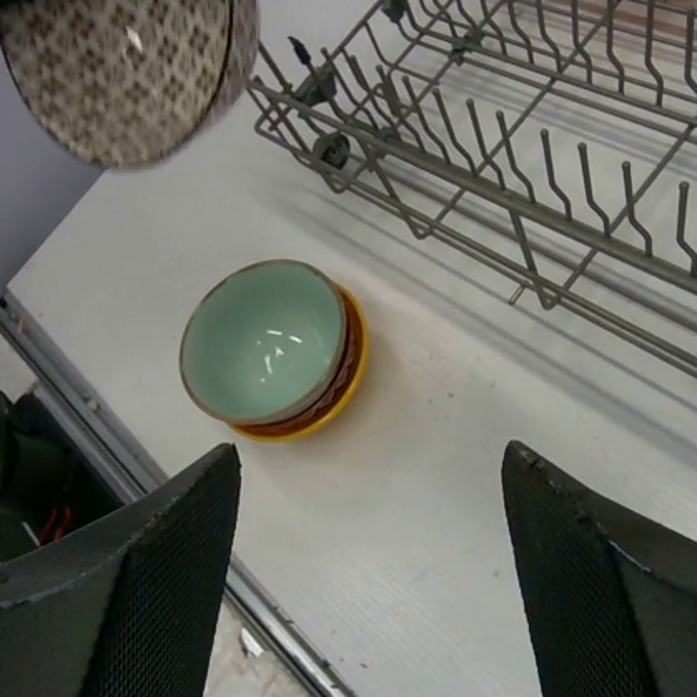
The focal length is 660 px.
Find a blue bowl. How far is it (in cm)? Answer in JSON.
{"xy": [261, 346], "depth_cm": 42.1}
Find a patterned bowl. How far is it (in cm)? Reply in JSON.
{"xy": [125, 60], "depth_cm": 28.3}
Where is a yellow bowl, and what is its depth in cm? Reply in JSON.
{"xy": [336, 410], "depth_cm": 43.1}
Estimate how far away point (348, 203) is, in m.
0.56
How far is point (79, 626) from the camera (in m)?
0.07
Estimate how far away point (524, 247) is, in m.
0.38
